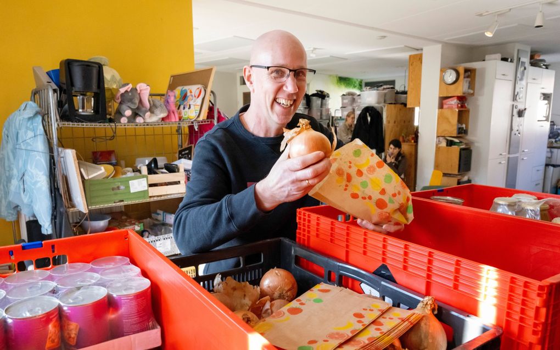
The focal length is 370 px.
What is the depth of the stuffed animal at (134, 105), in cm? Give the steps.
Opposite edges: (130, 83), (130, 123)
Real size: about 28.0 cm
Size in the image = 123 - 83 = 40 px
Distance = focal length * real size / size in the image = 370 * 28.0 / 40 = 259.0 cm
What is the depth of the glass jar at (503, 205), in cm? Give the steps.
Opposite edges: (492, 203), (517, 207)
Real size: about 9.4 cm
Size in the image = sqrt((517 - 492)^2 + (207 - 203)^2) = 25 px
Distance = focal length * real size / size in the image = 370 * 9.4 / 25 = 139.1 cm
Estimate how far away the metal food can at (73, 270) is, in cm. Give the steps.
Opposite edges: (50, 273), (90, 264)
Real size: about 10.4 cm
Size in the image = sqrt((90 - 50)^2 + (273 - 264)^2) = 41 px
Distance = focal length * real size / size in the image = 370 * 10.4 / 41 = 93.9 cm
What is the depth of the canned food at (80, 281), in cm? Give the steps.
Opposite edges: (55, 286), (100, 276)
Real size: about 11.0 cm
Size in the image = sqrt((100 - 55)^2 + (286 - 276)^2) = 46 px
Distance = focal length * real size / size in the image = 370 * 11.0 / 46 = 88.5 cm
